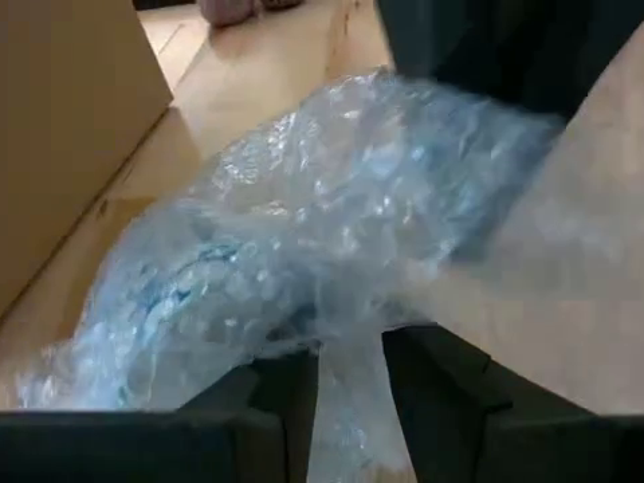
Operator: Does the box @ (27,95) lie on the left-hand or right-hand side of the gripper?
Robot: left
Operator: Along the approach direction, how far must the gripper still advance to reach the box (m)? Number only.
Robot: 0.143
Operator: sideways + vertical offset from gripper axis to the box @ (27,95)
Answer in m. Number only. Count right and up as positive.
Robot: -0.161, 0.052
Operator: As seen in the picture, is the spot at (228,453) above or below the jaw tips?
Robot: below
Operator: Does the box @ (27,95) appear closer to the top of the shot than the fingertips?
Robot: yes
